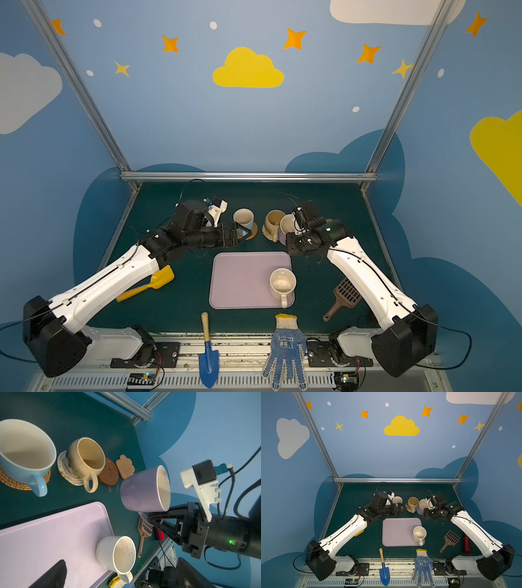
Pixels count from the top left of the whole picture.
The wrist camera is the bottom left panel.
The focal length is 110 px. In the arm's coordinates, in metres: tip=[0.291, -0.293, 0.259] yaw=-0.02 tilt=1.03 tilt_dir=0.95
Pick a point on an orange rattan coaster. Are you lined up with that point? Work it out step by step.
Orange rattan coaster: at (0, 473)
Where the gripper would land if it went straight down: (50, 548)
Error right in the picture ≈ -0.116 m
Error up in the picture ≈ 0.144 m
Picture right, in the arm's axes = (cos(yaw), sin(yaw)) = (cos(-0.02), sin(-0.02)) = (1.000, -0.020)
Picture up, in the arm's axes = (-sin(yaw), cos(yaw)) = (0.020, 1.000)
Move = error right × picture right + error up × picture up = -0.116 × (1.000, -0.020) + 0.144 × (0.020, 1.000) = (-0.113, 0.146) m
New position = tip + move = (0.291, -0.293) + (-0.113, 0.146) = (0.178, -0.147) m
Length of the move = √((-0.113)² + 0.146²) = 0.185 m
Lined up (within 0.02 m)? 0.185 ≥ 0.02, so no
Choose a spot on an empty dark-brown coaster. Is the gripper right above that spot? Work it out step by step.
Empty dark-brown coaster: at (109, 473)
Where the gripper would land if it went straight down: (50, 548)
Error right in the picture ≈ 0.159 m
Error up in the picture ≈ 0.250 m
Picture right, in the arm's axes = (cos(yaw), sin(yaw)) = (cos(-0.02), sin(-0.02)) = (1.000, -0.020)
Picture up, in the arm's axes = (-sin(yaw), cos(yaw)) = (0.020, 1.000)
Move = error right × picture right + error up × picture up = 0.159 × (1.000, -0.020) + 0.250 × (0.020, 1.000) = (0.164, 0.247) m
New position = tip + move = (0.291, -0.293) + (0.164, 0.247) = (0.455, -0.046) m
Length of the move = √(0.164² + 0.247²) = 0.296 m
Lined up (within 0.02 m)? 0.296 ≥ 0.02, so no
